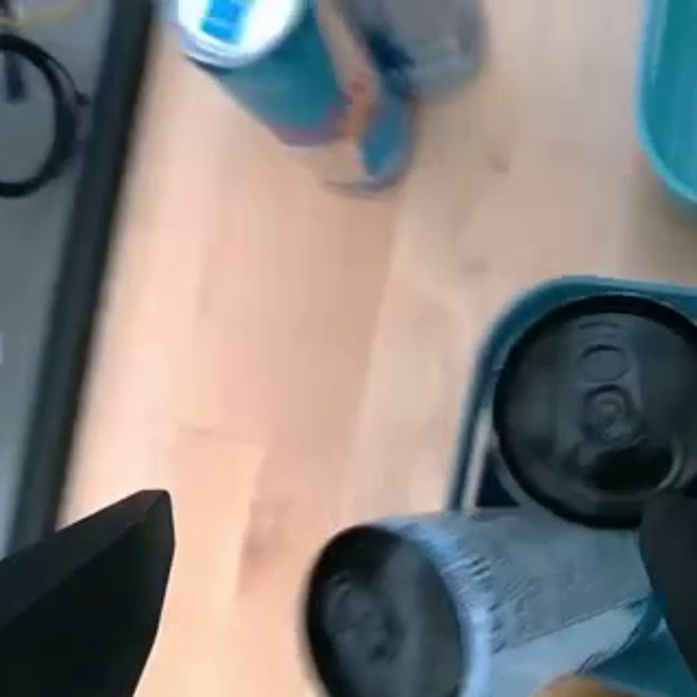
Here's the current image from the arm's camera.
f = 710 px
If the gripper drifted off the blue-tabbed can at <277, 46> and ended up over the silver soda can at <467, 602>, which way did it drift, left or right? right
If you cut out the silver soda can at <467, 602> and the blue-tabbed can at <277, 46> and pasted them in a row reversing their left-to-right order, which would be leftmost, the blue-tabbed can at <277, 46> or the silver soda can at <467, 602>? the silver soda can
